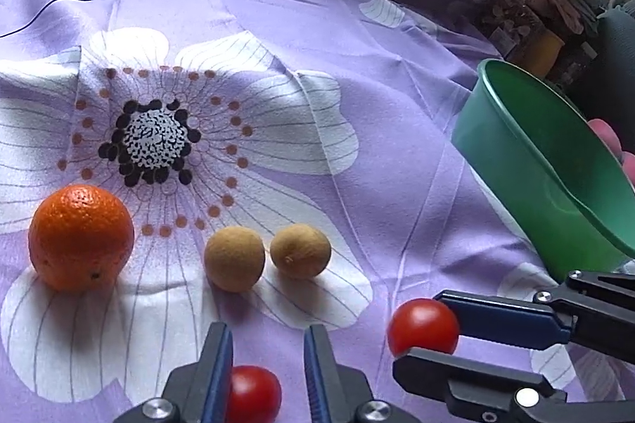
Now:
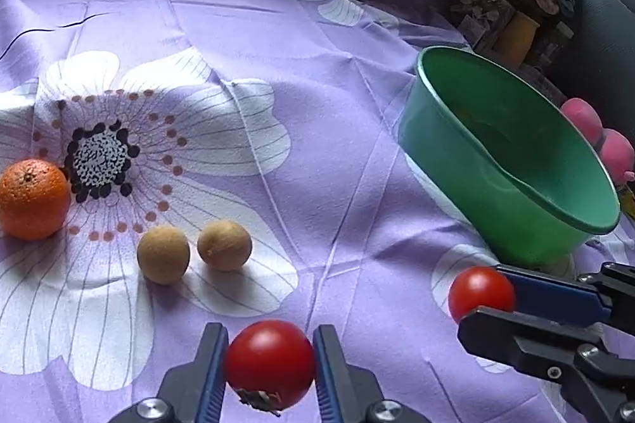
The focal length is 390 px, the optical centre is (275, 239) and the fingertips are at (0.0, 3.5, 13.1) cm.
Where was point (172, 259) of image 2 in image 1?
[245, 265]
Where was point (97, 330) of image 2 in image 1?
[156, 345]
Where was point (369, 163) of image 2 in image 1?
[437, 172]
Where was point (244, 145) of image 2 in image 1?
[315, 142]
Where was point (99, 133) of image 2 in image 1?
[155, 110]
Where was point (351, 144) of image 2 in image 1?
[419, 151]
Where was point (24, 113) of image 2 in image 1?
[65, 81]
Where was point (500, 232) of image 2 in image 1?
[554, 251]
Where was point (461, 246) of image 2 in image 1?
[525, 264]
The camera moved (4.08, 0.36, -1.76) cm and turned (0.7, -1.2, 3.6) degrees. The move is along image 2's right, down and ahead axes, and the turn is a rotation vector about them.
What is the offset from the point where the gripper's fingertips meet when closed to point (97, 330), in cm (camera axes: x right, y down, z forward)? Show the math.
In image 1: (156, 345)
Lens distortion: too large to triangulate
Depth by eye ≈ 16.1 cm
Right of the camera ≈ -8.1 cm
Down from the camera ≈ 4.1 cm
Offset = (right, down, depth) - fingertips = (-8.1, 4.1, 16.1) - (0.0, 3.5, 13.1) = (-8.1, 0.6, 3.0) cm
Is that point where the fingertips would close? no
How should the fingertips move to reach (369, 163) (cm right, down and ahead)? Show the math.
In image 1: (437, 172)
Lens distortion: too large to triangulate
Depth by eye ≈ 23.0 cm
Right of the camera ≈ 5.7 cm
Down from the camera ≈ -4.7 cm
Offset = (right, down, depth) - fingertips = (5.7, -4.7, 23.0) - (0.0, 3.5, 13.1) = (5.7, -8.2, 9.9) cm
Is that point where the fingertips would close? no
